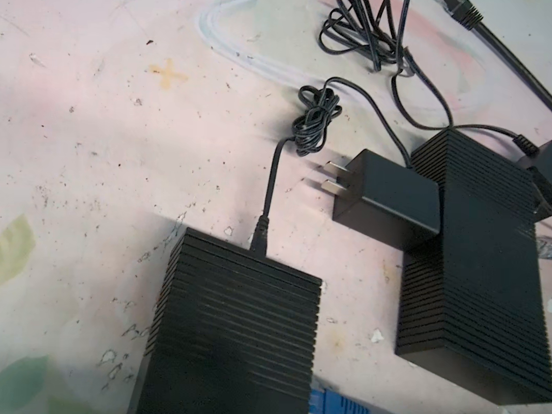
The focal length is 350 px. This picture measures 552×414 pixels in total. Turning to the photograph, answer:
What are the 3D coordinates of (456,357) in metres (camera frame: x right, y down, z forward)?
(0.083, 0.069, 0.187)

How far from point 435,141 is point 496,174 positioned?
0.130 feet

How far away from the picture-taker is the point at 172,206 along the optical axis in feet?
0.576

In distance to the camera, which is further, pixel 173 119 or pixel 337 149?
pixel 337 149

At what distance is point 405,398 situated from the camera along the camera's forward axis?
0.192 meters

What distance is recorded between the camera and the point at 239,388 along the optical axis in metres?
0.125

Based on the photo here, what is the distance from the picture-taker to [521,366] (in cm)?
19.9

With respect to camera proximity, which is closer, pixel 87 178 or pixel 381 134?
pixel 87 178

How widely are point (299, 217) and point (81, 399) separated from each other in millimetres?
145

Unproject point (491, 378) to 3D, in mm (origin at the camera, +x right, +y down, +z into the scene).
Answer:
(102, 80, 195)

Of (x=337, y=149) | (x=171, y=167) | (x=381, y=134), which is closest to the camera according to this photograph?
(x=171, y=167)

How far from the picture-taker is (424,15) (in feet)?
1.285

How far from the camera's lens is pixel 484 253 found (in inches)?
8.92

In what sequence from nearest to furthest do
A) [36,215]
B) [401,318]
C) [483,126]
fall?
[36,215] → [401,318] → [483,126]

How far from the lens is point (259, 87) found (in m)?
0.247

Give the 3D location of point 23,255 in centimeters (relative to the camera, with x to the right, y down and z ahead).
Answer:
(-10.9, 1.8, 12.9)

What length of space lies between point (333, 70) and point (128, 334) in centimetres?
23.4

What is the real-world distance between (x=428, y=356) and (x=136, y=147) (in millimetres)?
181

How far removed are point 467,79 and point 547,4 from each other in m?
0.228

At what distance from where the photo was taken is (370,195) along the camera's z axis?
0.681 feet

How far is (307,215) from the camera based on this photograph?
8.50 inches

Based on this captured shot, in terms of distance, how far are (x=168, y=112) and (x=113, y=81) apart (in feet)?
0.117

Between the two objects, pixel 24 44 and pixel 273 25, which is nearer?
pixel 24 44
